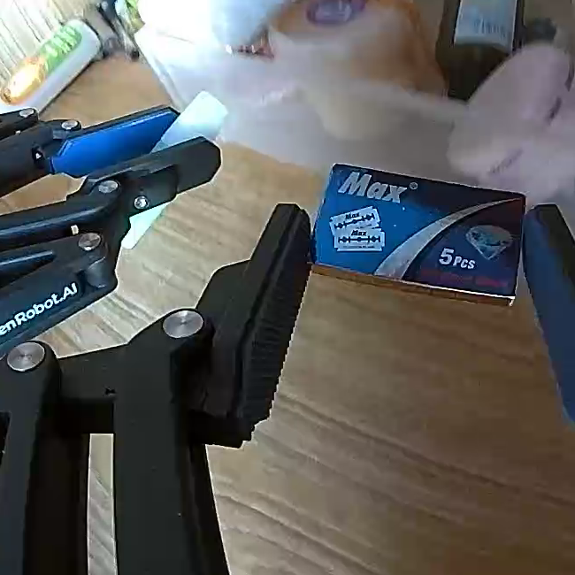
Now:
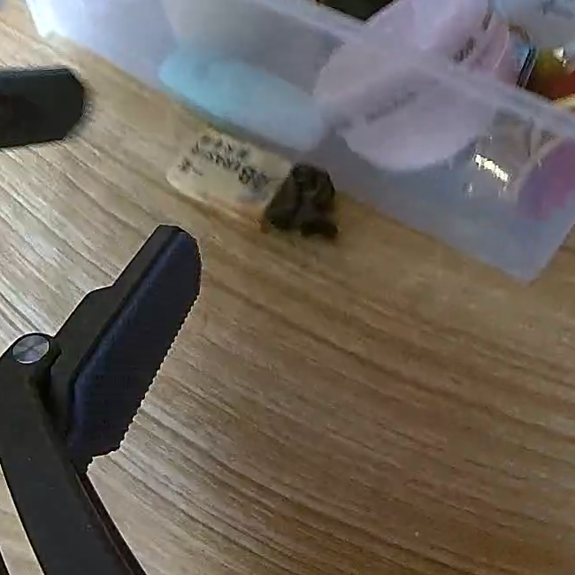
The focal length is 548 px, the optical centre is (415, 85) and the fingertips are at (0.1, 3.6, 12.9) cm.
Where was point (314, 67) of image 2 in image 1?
[447, 144]
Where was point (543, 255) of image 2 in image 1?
out of view
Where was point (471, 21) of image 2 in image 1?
[557, 83]
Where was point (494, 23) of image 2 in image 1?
out of view
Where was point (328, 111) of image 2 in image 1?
[462, 172]
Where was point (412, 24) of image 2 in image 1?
[511, 93]
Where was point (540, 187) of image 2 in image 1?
out of view
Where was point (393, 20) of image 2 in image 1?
[495, 92]
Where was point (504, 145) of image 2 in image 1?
out of view
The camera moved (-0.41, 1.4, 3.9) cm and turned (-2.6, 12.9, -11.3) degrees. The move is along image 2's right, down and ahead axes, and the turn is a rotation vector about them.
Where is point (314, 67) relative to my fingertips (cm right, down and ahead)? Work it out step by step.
In image 1: (447, 144)
Lens distortion: small
Without the rotation = (447, 144) rotated by (2.6, -12.9, 11.3) degrees = (314, 113)
Shift in y = 113 − 67 = 46 px
Pixels from centre = 113 − 85 = 28 px
Depth = (focal length × move down − pixels from centre × move ahead) / shift = (548 × 1.4 − 28 × 3.9) / 46 = (767.2 − 109.2) / 46 = 658 / 46 = 14.3 cm
Right of the camera = (x − centre x) × depth / focal length = (314 − 415) × 14.3 / 548 = -2.6 cm
Down from the camera = (y − centre y) × depth / focal length = (67 − 85) × 14.3 / 548 = -0.5 cm
Offset = (right, down, depth) − fingertips = (-2.6, -0.5, 14.3) − (0.1, 3.6, 12.9) = (-2.7, -4.1, 1.4) cm
Between the fingers? no
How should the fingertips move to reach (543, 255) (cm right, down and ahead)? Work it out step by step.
In image 1: out of view, so can't triangulate
Estimated depth ≈ 14.7 cm
Right of the camera ≈ 3.6 cm
Down from the camera ≈ 4.8 cm
Offset = (right, down, depth) − fingertips = (3.6, 4.8, 14.7) − (0.1, 3.6, 12.9) = (3.5, 1.2, 1.8) cm
Between the fingers? maybe
